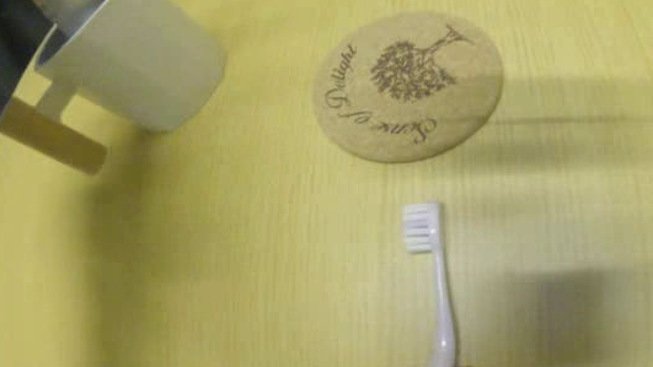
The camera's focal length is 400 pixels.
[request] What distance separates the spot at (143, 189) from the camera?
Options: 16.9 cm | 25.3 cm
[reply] 25.3 cm
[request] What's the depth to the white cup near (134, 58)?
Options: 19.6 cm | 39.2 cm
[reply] 19.6 cm
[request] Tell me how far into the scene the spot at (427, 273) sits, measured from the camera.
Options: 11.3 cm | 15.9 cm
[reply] 15.9 cm
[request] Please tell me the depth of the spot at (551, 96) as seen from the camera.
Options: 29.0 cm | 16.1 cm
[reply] 16.1 cm
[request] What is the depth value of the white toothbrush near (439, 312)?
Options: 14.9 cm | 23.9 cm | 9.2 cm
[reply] 14.9 cm
